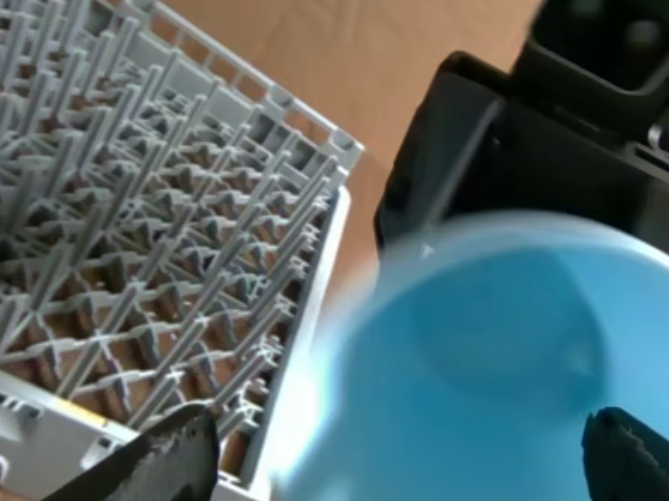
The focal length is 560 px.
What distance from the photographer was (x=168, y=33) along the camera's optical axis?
696 millimetres

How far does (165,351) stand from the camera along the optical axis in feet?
1.637

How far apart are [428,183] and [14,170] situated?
1.545 feet

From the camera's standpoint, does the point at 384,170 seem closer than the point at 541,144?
No

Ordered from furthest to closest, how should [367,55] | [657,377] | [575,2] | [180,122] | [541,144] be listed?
1. [367,55]
2. [180,122]
3. [541,144]
4. [575,2]
5. [657,377]

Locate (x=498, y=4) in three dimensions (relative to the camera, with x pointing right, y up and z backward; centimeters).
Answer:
(23.5, 35.2, -76.1)

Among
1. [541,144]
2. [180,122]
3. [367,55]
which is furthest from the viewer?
[367,55]

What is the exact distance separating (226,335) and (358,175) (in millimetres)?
420

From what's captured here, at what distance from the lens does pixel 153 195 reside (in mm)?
587

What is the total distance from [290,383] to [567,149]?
1.301ft

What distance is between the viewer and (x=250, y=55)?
2.881 feet

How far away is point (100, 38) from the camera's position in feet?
2.087

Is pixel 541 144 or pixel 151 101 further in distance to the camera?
pixel 151 101

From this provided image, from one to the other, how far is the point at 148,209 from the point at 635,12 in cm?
50.5

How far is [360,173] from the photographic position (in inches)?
34.83

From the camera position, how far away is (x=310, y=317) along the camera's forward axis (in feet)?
1.926

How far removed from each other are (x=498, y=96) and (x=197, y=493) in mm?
143

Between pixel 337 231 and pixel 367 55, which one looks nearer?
pixel 337 231

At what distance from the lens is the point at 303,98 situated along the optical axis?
903mm

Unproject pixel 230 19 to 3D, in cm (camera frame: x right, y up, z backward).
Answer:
(-15.3, 34.7, -85.3)

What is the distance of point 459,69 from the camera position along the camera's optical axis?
18.6cm

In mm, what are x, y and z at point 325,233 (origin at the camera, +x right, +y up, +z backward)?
(-8, 21, -692)

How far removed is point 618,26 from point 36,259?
1.491 ft
